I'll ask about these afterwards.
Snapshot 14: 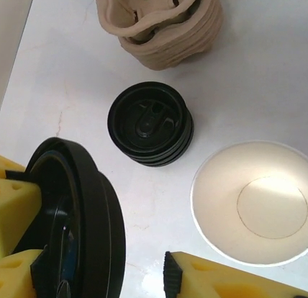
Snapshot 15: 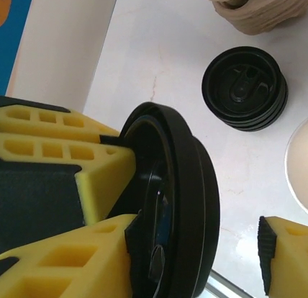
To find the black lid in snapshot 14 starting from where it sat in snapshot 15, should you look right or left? Left
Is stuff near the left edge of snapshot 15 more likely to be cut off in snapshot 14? Yes
